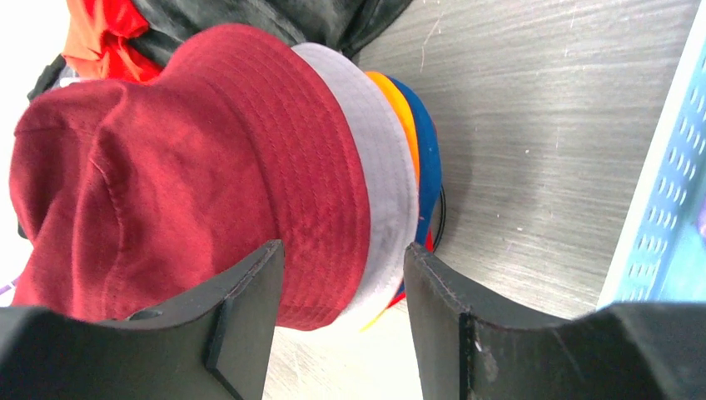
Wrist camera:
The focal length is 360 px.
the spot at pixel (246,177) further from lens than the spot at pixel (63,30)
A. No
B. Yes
A

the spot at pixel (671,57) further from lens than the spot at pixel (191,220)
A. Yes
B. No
A

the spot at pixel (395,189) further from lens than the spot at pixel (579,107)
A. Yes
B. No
B

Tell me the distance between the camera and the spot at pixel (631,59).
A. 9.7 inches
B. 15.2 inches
A

